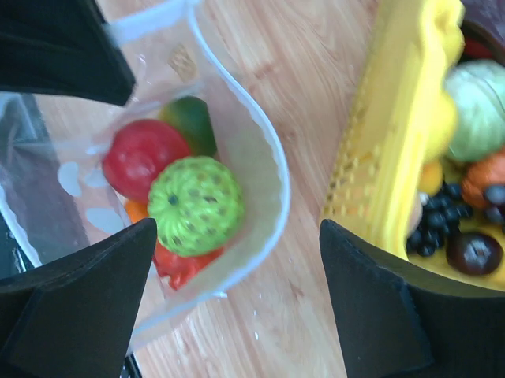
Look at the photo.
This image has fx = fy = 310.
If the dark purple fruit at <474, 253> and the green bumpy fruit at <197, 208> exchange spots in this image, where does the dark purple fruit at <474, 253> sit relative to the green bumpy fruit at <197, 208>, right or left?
Left

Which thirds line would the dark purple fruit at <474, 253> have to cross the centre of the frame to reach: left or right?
Left

